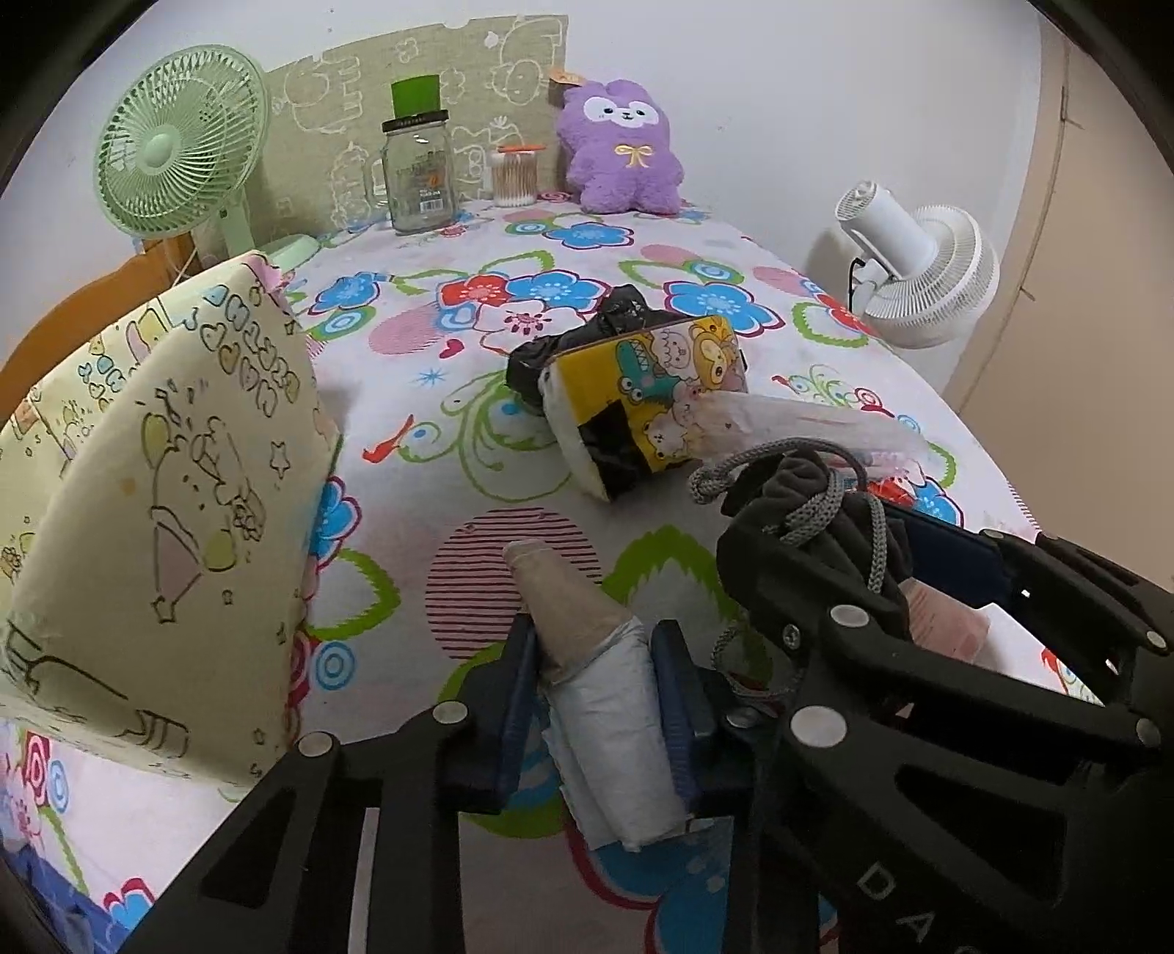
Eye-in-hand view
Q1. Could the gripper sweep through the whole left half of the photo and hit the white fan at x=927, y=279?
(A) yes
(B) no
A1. B

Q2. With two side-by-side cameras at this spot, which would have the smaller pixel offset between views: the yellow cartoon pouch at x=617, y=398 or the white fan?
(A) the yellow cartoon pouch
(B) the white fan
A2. B

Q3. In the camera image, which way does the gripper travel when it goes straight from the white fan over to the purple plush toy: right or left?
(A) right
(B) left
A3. B

